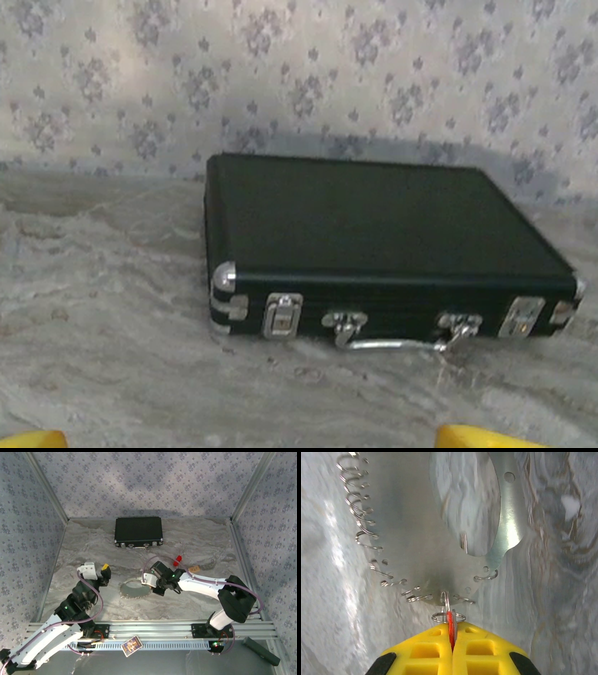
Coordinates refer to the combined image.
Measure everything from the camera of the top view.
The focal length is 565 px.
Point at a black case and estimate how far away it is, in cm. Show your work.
Position in the image: (377, 240)
Opposite edges: (205, 246), (572, 268)
Size in the image = √((572 − 205)² + (268 − 246)²) = 368 px
True size ≈ 29.9 cm
Distance = focal length × true size / size in the image = 565 × 29.9 / 368 = 45.9 cm
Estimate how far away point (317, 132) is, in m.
0.648
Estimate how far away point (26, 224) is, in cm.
54.5
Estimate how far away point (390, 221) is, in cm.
48.7
